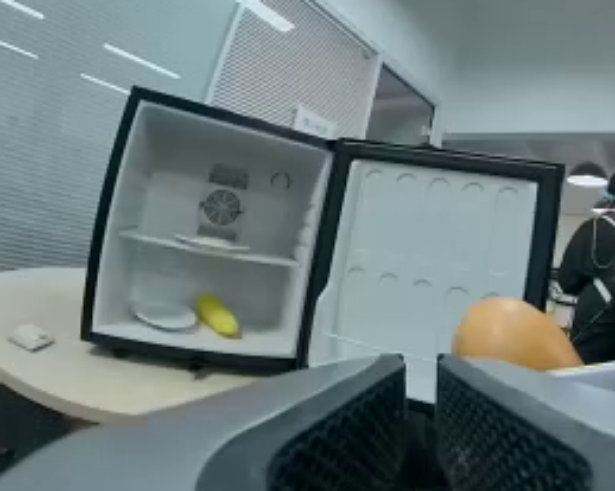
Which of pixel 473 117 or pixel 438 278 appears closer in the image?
pixel 438 278

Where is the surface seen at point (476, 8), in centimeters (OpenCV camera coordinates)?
(138.4, -207.8, 244.4)

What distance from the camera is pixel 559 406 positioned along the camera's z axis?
0.07 meters

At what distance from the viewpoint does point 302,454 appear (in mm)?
79

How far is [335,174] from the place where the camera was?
2.139 ft

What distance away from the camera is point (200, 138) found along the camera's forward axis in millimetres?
791

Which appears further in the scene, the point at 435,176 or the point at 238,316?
the point at 238,316

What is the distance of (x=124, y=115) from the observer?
2.032 ft

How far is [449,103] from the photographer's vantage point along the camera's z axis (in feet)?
9.15

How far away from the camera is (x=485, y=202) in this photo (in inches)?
20.76

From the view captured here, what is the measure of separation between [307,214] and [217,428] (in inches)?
27.36

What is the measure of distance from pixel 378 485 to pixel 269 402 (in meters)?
0.05

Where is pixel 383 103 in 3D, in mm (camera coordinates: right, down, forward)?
(568, -1127, 2651)

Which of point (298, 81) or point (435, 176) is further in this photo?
point (298, 81)

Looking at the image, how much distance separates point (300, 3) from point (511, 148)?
6.855 ft

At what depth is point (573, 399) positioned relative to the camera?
0.07 meters

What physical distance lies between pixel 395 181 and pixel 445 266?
172 mm

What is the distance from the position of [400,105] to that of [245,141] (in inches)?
93.12

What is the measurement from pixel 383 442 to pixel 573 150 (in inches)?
127.24

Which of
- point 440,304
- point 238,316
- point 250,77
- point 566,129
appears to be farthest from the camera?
point 566,129

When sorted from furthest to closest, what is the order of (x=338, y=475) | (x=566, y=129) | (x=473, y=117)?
(x=473, y=117)
(x=566, y=129)
(x=338, y=475)

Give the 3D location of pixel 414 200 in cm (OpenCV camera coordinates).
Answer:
(17.9, -7.4, 58.8)

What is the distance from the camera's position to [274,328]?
2.749 ft
